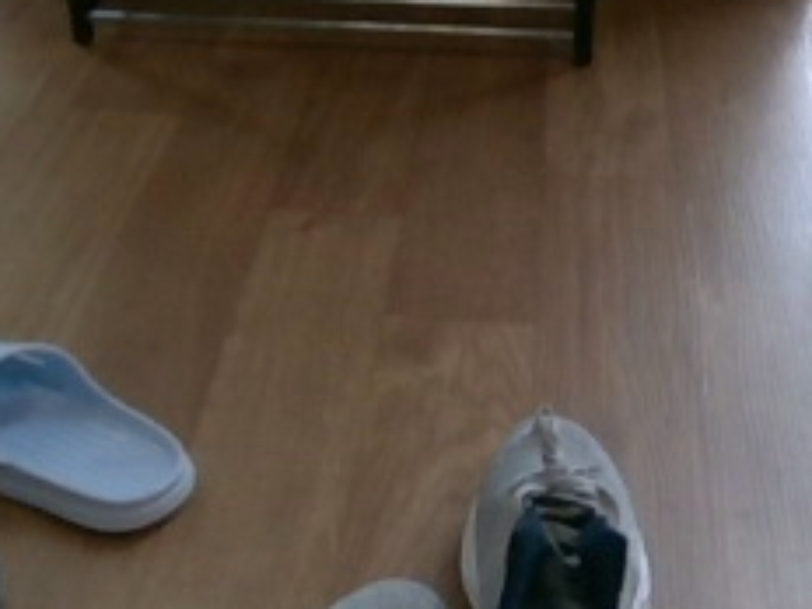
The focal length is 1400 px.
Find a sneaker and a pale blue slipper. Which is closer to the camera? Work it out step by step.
Sneaker: pixel (554, 540), depth: about 63.8 cm
Pale blue slipper: pixel (8, 418), depth: about 81.9 cm
Depths: 63.8 < 81.9
Closer: sneaker
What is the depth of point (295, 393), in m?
0.908
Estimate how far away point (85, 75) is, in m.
1.304
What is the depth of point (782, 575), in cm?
77.1
